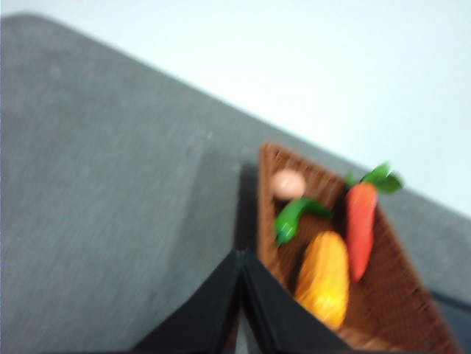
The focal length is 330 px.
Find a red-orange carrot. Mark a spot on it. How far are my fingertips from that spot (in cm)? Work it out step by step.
Where the fingertips would meet: pixel (243, 257), depth ~ 12.3 cm
Red-orange carrot: pixel (360, 220), depth ~ 44.5 cm
Forward = object depth - fingertip depth = 44.5 - 12.3 = 32.2 cm
Right of the fingertips ~ 15.8 cm
Down from the fingertips ~ 2.8 cm
Total distance = sqrt(forward**2 + right**2 + down**2) = sqrt(32.2**2 + 15.8**2 + 2.8**2) = 36.0 cm
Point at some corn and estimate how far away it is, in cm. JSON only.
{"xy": [324, 279], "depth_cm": 29.8}
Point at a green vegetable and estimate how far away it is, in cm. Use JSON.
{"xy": [294, 214], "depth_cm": 40.3}
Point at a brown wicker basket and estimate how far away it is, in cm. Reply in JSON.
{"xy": [265, 192], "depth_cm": 35.9}
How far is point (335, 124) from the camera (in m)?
0.808
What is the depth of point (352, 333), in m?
0.246
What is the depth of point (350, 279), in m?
0.403
